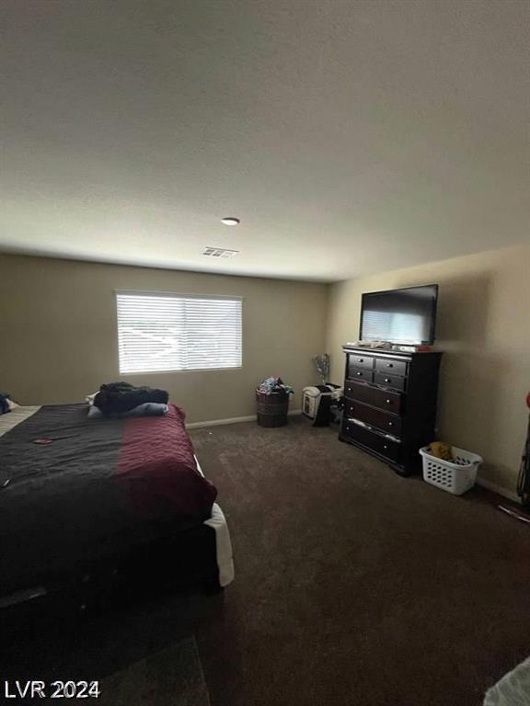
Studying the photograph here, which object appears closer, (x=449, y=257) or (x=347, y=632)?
(x=347, y=632)

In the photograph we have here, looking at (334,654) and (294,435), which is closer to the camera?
(334,654)

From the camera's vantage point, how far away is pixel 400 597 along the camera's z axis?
158 cm

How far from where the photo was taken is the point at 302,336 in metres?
4.89

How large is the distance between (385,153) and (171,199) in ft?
4.07

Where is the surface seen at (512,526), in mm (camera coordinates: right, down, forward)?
(1936, 1354, 2203)

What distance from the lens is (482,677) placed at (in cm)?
122

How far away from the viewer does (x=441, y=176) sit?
1476 mm

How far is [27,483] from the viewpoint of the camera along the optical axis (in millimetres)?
1369

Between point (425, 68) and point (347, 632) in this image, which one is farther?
point (347, 632)

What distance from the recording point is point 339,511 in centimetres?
234

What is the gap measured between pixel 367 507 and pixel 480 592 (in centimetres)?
86

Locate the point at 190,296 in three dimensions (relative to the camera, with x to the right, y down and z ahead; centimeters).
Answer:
(-108, -81, 405)

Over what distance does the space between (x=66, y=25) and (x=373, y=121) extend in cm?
101

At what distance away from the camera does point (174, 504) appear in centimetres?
149

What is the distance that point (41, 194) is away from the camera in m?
1.72

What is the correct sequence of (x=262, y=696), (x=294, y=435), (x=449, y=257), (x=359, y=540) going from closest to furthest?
(x=262, y=696), (x=359, y=540), (x=449, y=257), (x=294, y=435)

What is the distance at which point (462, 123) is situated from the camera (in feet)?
3.59

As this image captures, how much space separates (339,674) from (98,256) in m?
3.88

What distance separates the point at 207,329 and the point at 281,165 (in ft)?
10.1

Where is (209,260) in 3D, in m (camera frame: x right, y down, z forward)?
(-0.66, -1.09, 3.33)

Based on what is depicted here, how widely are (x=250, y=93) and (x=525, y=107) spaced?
3.20 ft

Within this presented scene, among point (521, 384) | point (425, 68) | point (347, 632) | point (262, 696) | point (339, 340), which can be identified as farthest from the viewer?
point (339, 340)
